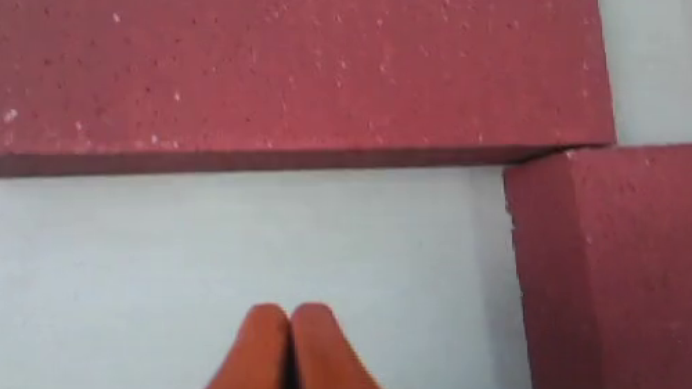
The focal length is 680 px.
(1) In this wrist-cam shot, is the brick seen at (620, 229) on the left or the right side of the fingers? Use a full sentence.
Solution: Aligning the TCP with the brick seen at (620, 229) requires a shift to the right.
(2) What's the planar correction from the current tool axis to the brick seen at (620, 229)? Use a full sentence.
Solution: The alignment correction needed for the brick seen at (620, 229) in the gripper frame is 0.129 meters right and 0.040 meters down.
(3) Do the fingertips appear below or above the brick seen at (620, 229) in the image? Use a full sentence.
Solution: In the image, the fingertips are below the brick seen at (620, 229).
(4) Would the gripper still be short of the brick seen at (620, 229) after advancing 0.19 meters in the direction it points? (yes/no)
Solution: No
